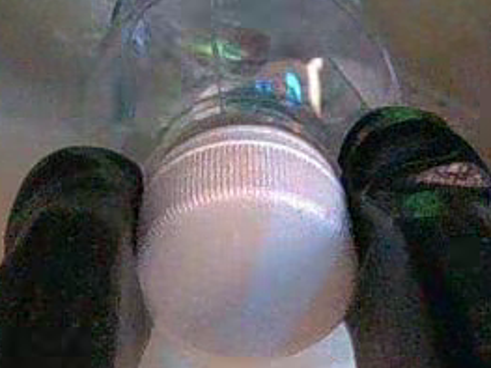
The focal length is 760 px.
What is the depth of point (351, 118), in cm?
11.5
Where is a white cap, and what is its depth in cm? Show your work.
Location: (245, 230)
Edge pixels: (246, 126), (246, 355)
Span in the image = 355 - 126 = 229 px
Actual span ≈ 2.8 cm
Depth = focal length · actual span / span in the image = 760 · 2.8 / 229 = 9.3 cm
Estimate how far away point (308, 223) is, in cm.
8.7
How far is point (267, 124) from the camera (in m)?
0.10
